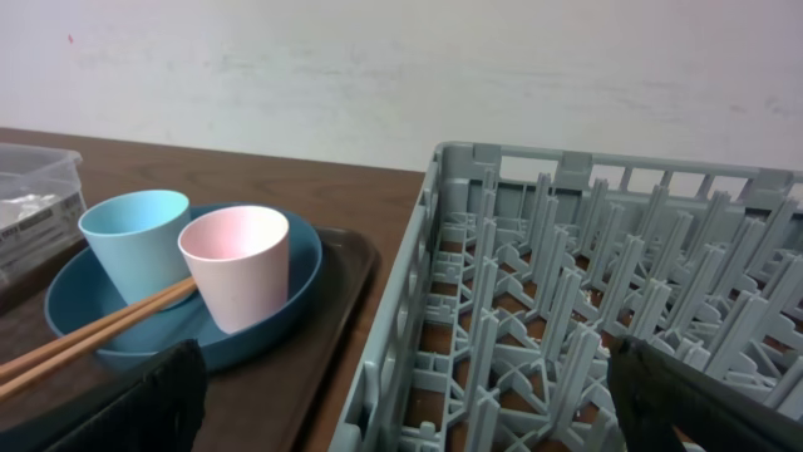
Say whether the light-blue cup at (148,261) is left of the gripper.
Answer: Yes
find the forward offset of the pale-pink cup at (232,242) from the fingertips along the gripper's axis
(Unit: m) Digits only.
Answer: 0.215
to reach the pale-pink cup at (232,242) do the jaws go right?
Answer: No
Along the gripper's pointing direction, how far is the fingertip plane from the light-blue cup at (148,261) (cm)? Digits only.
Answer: 18.8
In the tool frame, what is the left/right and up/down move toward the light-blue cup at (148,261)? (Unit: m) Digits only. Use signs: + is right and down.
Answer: [-0.186, 0.079]
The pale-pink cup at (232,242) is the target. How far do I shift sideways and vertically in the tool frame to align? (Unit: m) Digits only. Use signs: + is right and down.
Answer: [-0.133, 0.077]
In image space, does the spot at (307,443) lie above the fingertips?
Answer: No
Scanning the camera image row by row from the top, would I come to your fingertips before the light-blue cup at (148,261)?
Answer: No
